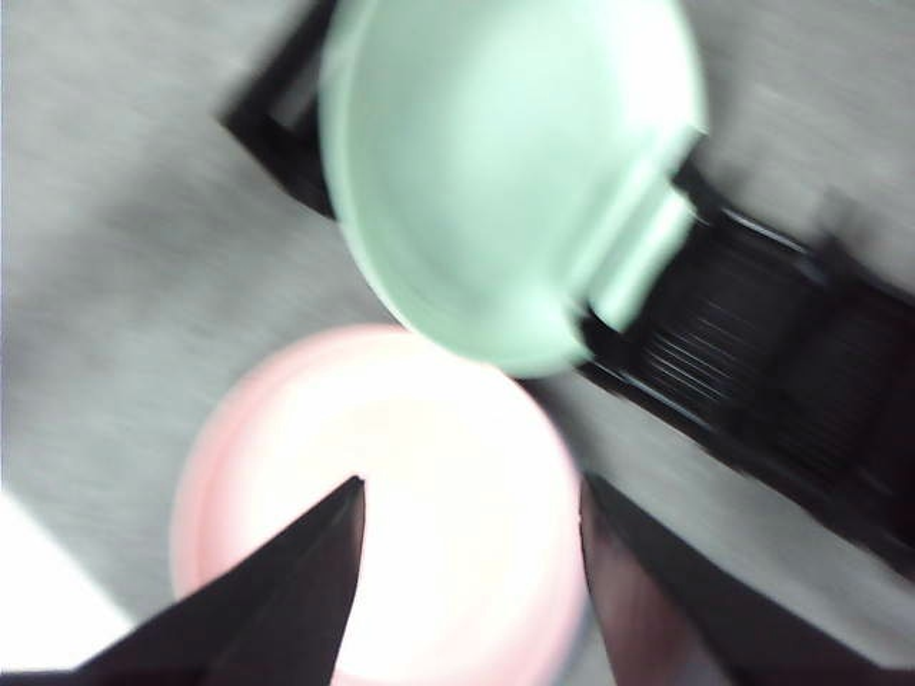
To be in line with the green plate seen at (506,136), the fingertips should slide 0.018 meters to the right.
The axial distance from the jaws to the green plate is 0.233 meters.
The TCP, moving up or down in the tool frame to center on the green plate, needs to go 0.051 meters up.
